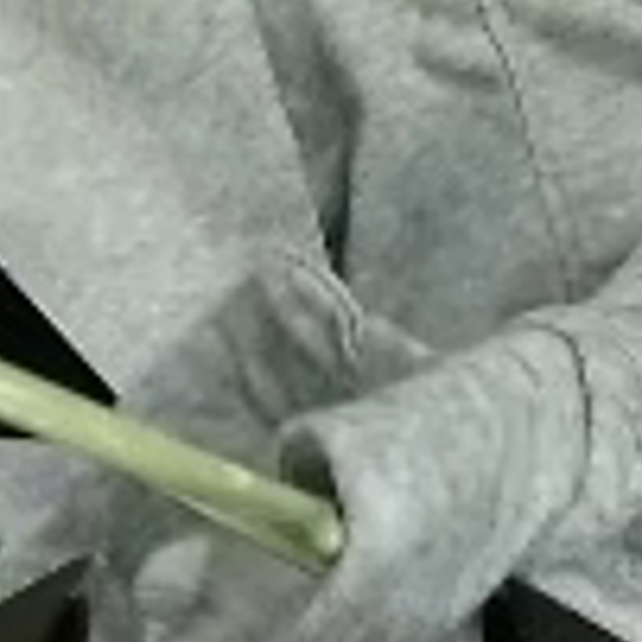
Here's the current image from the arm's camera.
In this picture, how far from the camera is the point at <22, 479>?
Approx. 49.3 cm
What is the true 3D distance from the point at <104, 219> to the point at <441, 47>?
Approx. 12.0 cm
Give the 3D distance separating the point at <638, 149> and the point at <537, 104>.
Approx. 3.2 cm
